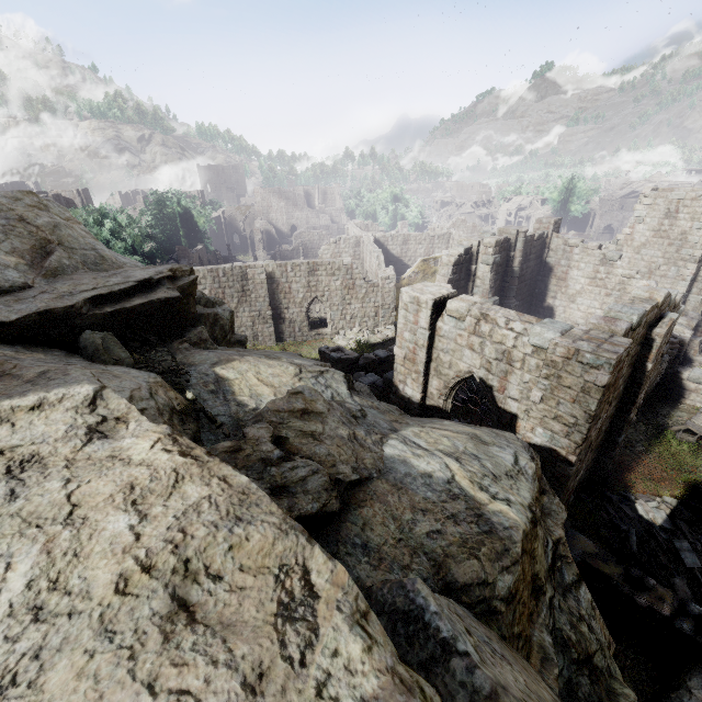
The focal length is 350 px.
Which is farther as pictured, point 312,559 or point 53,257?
point 53,257

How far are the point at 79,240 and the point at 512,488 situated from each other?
13.2m

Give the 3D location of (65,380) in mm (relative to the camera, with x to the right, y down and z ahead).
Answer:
(-2576, 262, 3164)

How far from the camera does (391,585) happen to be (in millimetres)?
2916

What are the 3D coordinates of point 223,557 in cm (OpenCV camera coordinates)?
(-72, 116, 197)

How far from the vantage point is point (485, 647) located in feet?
8.88

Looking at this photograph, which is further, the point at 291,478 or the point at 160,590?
the point at 291,478

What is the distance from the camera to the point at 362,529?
4.24 meters

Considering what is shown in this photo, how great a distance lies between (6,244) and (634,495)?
20461 millimetres

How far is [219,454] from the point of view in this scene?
4277 millimetres

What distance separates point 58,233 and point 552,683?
14136mm

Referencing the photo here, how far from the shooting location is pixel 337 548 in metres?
4.07

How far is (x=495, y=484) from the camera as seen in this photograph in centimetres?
486

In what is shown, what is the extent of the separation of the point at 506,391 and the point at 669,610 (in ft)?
20.4

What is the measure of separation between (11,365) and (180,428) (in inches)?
101

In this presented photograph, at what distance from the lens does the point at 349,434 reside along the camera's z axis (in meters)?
5.31

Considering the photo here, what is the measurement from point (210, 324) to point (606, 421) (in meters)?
13.6

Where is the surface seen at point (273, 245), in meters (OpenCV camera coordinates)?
(-16.40, -22.45, 74.44)

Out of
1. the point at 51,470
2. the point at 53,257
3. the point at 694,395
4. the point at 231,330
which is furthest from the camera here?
the point at 694,395

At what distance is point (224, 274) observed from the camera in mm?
26078

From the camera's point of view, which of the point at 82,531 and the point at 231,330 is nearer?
the point at 82,531

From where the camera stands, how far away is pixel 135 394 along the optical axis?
522cm

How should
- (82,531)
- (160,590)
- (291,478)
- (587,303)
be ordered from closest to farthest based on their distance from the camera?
1. (160,590)
2. (82,531)
3. (291,478)
4. (587,303)
